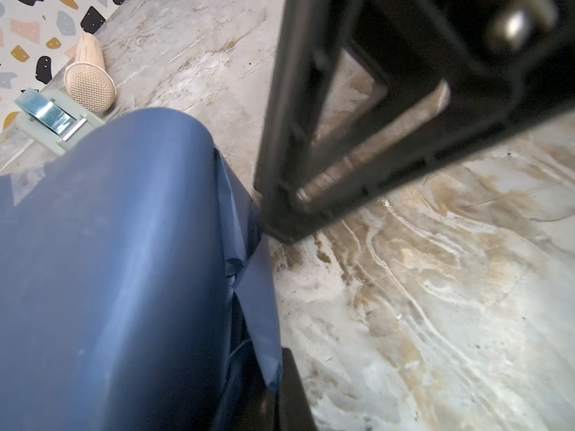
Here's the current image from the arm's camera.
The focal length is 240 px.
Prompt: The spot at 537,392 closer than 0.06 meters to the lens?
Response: No.

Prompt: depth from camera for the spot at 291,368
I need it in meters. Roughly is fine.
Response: About 0.08 meters.

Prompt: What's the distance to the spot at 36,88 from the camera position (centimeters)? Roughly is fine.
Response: About 44 centimeters.

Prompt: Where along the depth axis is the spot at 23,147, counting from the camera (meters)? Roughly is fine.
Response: About 0.33 meters.

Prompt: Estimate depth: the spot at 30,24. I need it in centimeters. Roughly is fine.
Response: About 43 centimeters.

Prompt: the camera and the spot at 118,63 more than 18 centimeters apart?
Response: Yes.

